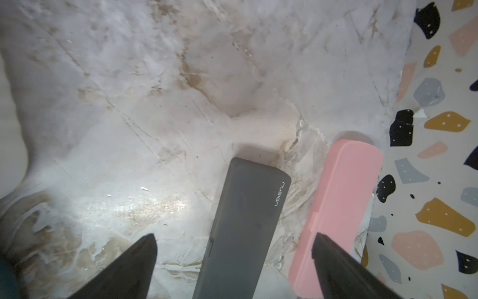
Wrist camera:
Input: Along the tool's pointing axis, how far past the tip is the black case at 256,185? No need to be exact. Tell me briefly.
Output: 3 in in the pointing direction.
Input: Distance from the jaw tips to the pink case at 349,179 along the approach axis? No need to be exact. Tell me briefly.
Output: The pink case at 349,179: 5 in.
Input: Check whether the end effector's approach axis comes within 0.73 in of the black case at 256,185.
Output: no
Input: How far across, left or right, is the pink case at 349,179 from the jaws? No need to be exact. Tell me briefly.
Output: 6 in to the right or so.
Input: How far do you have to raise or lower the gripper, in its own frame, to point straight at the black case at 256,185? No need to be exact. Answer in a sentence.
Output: Move 1 in down.
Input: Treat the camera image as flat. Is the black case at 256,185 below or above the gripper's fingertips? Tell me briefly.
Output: In the camera image, the black case at 256,185 is above the gripper's fingertips.
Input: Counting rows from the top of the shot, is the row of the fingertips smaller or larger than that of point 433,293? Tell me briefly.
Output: The row number is smaller for the fingertips.
